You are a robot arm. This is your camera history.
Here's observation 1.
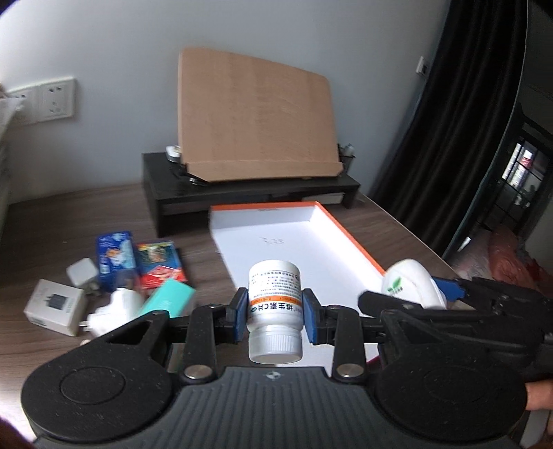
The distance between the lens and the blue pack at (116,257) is 11.8 inches.
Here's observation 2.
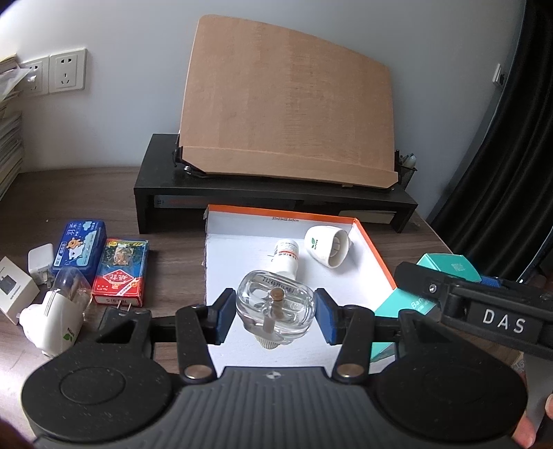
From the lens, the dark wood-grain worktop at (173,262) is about 12.1 inches away.
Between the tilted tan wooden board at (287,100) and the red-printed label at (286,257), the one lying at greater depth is the tilted tan wooden board.
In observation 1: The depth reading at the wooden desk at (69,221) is 14.2 inches.
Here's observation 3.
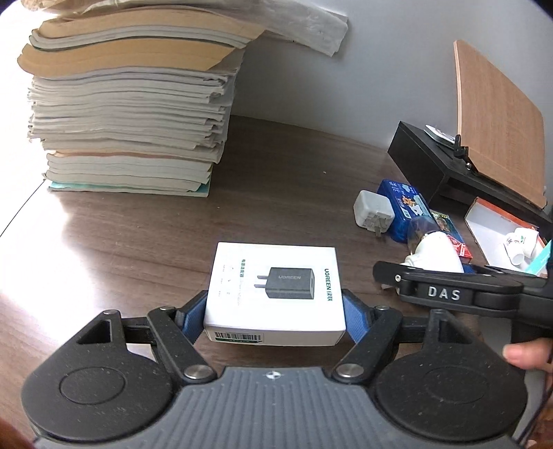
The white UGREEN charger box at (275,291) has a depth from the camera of 5.2 inches.
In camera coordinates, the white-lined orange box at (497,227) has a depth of 14.3 inches.
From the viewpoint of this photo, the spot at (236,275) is 5.6 inches away.
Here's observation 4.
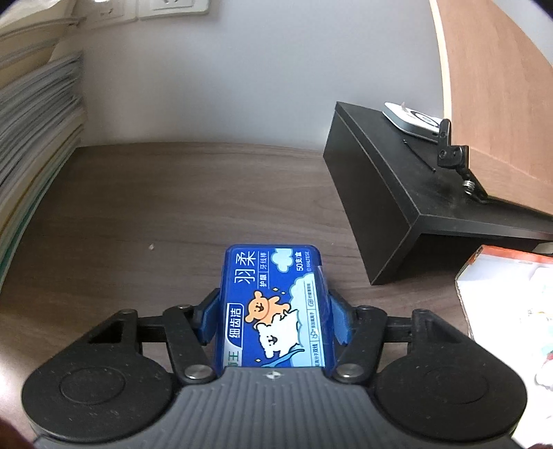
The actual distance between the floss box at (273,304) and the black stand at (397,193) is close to 4.3 inches.
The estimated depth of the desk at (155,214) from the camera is 8.2 inches.
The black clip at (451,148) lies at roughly 6.1 inches from the camera.
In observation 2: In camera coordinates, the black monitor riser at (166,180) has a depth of 12.0 inches.
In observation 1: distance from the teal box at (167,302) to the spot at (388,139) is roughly 41.0 inches
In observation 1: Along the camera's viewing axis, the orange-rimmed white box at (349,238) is 18.4 inches out.
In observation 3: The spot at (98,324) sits 3.0 inches from the camera.
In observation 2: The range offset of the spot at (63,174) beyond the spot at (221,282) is 3.0 inches.
